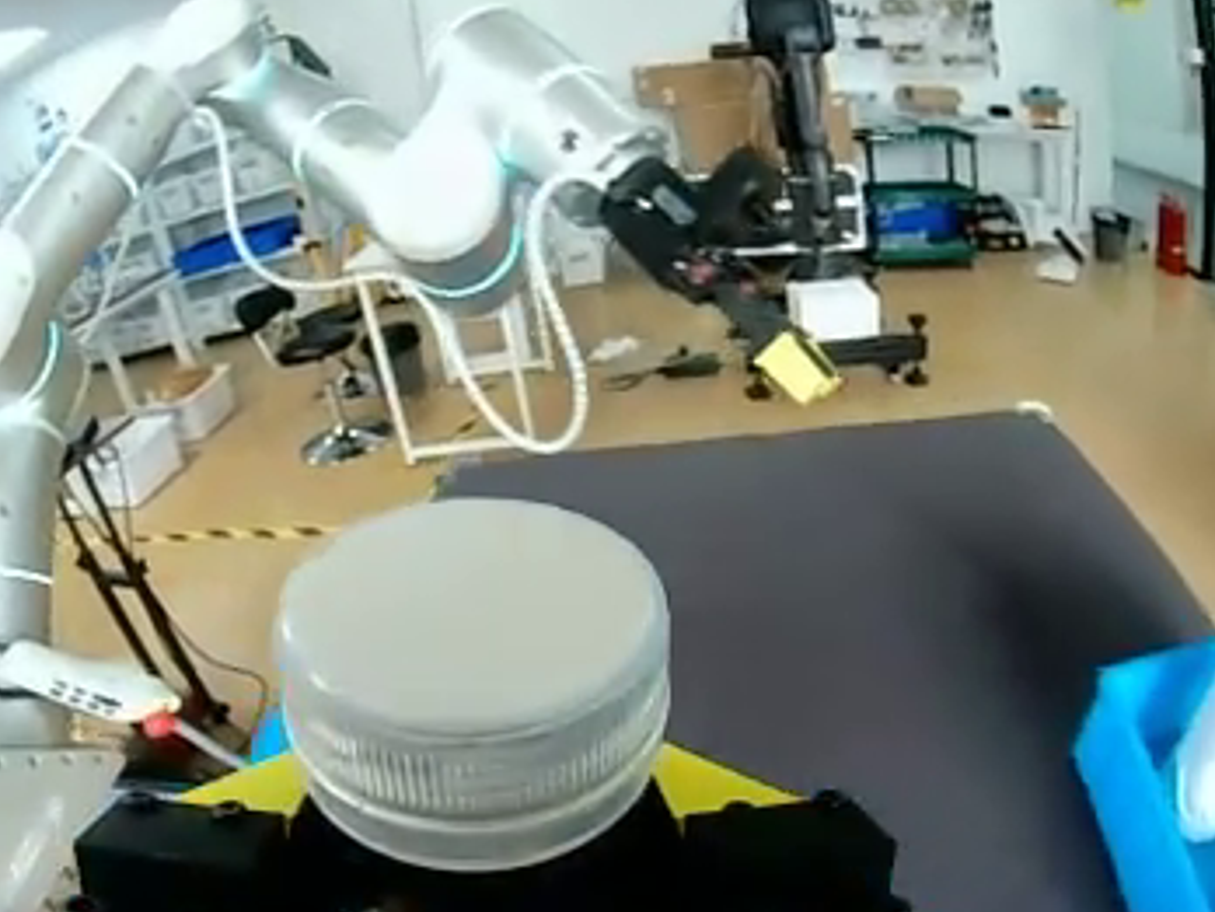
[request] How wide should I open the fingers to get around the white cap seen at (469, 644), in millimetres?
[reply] 41
